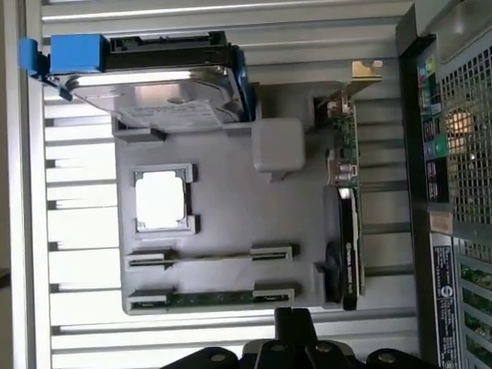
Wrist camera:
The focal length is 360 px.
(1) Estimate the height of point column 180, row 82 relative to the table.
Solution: Its height is 14.7 cm.
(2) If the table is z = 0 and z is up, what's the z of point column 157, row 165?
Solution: It's 1.9 cm up.
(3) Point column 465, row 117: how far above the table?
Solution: It's 8.8 cm up.
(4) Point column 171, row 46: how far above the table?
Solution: Its height is 15.7 cm.
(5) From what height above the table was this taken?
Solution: The camera is at 34.3 cm.
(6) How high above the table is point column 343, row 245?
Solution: It's 8.1 cm up.
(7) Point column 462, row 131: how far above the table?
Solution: Its height is 8.2 cm.
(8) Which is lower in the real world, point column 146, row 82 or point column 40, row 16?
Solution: It's point column 40, row 16.
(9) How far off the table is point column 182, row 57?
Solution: Its height is 15.7 cm.
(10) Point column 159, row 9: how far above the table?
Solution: Its height is 0.0 cm.
